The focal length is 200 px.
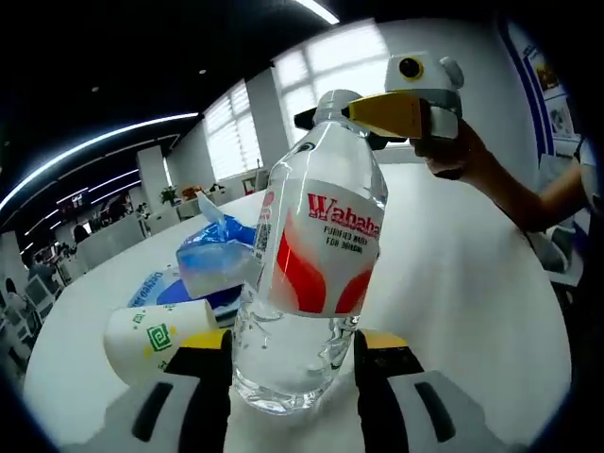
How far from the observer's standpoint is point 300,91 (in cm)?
231.2

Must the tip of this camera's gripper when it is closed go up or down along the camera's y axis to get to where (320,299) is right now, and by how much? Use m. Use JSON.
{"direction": "up", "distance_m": 0.026}

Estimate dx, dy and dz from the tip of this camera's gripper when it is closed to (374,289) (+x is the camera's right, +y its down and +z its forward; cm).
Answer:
(7.8, 0.1, 6.5)

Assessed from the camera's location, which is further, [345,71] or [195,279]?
[345,71]

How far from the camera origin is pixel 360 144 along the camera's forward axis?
0.09 metres

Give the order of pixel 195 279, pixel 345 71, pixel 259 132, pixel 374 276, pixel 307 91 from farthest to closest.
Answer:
pixel 259 132 > pixel 307 91 > pixel 345 71 > pixel 374 276 > pixel 195 279

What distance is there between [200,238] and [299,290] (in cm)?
14.9

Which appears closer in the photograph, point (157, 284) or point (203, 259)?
point (203, 259)

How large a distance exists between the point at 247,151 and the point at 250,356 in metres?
4.01

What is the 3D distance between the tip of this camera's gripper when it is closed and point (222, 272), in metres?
0.10

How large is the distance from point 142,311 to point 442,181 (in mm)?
817

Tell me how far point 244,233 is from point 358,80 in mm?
2555

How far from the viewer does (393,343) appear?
0.08 m

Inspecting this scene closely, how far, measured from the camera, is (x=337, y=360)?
0.286 ft

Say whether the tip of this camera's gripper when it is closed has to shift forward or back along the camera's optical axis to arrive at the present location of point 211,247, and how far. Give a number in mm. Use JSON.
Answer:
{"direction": "forward", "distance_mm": 59}

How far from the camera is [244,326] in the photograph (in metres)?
0.09

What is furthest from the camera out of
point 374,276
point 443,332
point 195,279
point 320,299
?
point 374,276

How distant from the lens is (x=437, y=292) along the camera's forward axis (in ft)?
0.51

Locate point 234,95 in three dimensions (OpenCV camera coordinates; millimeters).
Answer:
(-1314, -2887, 3147)

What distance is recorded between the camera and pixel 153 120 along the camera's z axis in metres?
2.86

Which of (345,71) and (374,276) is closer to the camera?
(374,276)

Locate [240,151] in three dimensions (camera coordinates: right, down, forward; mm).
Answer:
(-1206, -1768, 3686)

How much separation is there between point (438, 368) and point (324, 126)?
166 millimetres

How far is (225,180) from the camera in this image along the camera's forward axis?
13.087 feet

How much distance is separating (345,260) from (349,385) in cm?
9.2

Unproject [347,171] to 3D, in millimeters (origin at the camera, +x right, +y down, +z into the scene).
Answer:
(21, -29, 82)

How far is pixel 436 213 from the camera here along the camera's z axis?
32.6 centimetres
